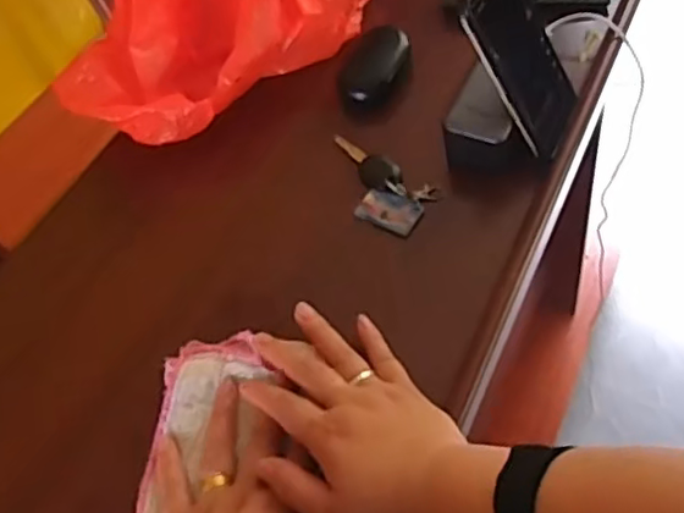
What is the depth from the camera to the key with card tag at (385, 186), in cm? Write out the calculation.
Edge pixels: (333, 140), (437, 193)
Physical size parallel to the image plane ≈ 9.5 cm
Size in pixels = √((437 − 333)² + (193 − 140)²) = 117 px
Focal length ≈ 740 px
Depth = focal length × physical size ÷ size in pixels = 740 × 9.5 ÷ 117 = 60.1 cm
